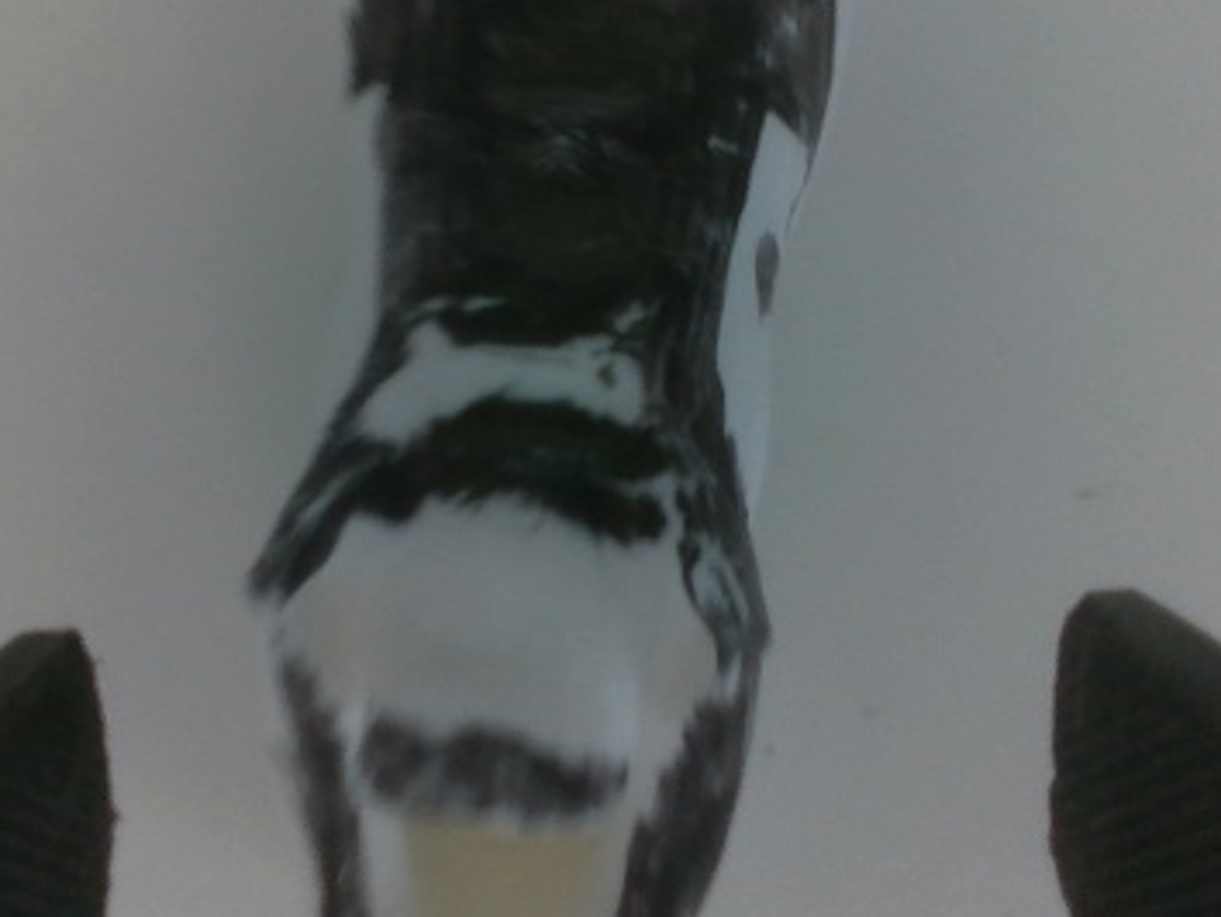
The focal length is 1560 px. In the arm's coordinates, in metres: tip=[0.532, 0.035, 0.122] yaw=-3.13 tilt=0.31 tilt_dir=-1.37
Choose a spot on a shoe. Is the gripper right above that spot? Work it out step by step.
Shoe: at (557, 374)
Spot straight below the gripper: (597, 662)
Error right in the picture ~ -0.003 m
Error up in the picture ~ 0.026 m
Picture right, in the arm's axes = (cos(yaw), sin(yaw)) = (cos(-3.13), sin(-3.13)) = (-1.000, -0.012)
Picture up, in the arm's axes = (-sin(yaw), cos(yaw)) = (0.012, -1.000)
Move = error right * picture right + error up * picture up = -0.003 * (-1.000, -0.012) + 0.026 * (0.012, -1.000) = (0.003, -0.026) m
New position = tip + move = (0.532, 0.035) + (0.003, -0.026) = (0.535, 0.009) m
Distance to move = sqrt(0.003**2 + (-0.026)**2) = 0.026 m
Lined up (within 0.02 m)? 0.026 >= 0.02, so no
